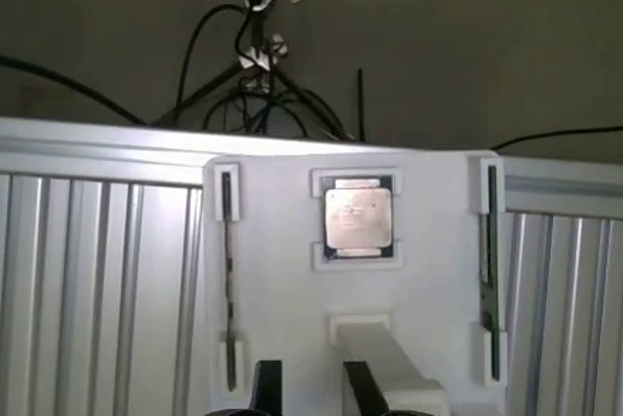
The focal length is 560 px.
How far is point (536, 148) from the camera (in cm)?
122.5
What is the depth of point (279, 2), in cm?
121.6
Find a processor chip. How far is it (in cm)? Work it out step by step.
Location: (357, 203)
Edge pixels: (357, 178), (359, 256)
Size in pixels = sqrt((359 - 357)**2 + (256 - 178)**2) = 78 px
Real size ~ 4.9 cm
Distance = focal length * real size / size in pixels = 560 * 4.9 / 78 = 35.2 cm
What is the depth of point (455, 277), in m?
0.365
